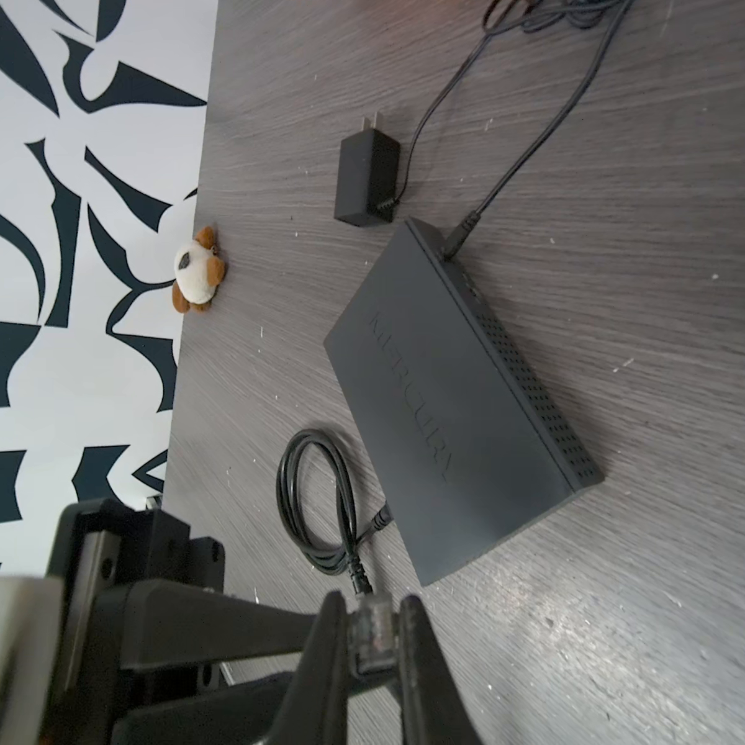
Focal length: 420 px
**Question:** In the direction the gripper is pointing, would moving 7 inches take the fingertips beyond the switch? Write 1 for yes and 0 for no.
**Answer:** 1

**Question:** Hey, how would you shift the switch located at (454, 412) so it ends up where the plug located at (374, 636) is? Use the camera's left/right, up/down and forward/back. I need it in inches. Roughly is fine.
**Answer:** 1 inch to the left; 1 inch down; 5 inches back.

